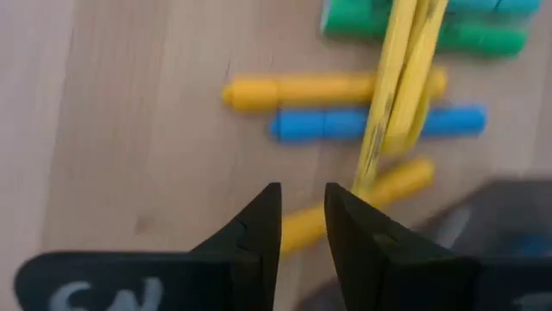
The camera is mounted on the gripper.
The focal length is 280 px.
The lateral correction needed for the yellow marker seen at (x=387, y=194) is to the right.
The gripper's remaining advance to be level with the yellow marker seen at (x=387, y=194) is 4 centimeters.
